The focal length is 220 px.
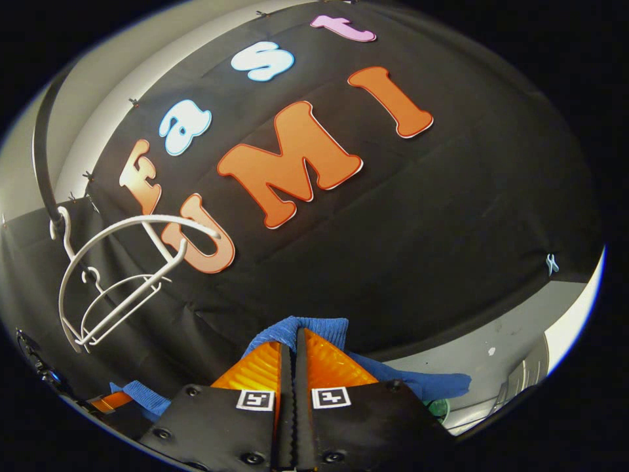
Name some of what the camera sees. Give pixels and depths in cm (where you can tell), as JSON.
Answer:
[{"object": "light floor", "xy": [496, 334]}, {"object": "blue cloth", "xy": [300, 324], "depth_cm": 14.1}, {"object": "hangers", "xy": [123, 275]}]

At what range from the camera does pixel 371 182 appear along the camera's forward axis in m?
0.59

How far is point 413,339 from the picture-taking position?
34.44 inches

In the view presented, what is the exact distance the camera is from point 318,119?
524 mm

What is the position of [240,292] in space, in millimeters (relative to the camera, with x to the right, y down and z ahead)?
(-294, 257, 770)

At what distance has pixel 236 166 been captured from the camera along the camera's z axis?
589 mm

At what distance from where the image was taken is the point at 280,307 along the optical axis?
0.80 m

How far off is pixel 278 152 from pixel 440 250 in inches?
25.93

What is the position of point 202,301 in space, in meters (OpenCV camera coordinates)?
(-0.481, 0.326, 0.774)

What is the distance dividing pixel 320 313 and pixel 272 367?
79.3 centimetres

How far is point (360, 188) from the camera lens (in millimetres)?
603

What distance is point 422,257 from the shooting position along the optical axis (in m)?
0.67

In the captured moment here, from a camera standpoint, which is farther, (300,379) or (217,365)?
(217,365)

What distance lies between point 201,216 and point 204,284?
33.5cm

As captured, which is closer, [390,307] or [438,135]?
[438,135]

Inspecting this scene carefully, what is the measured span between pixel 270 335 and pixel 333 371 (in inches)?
2.17

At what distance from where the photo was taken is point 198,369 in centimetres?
82.2
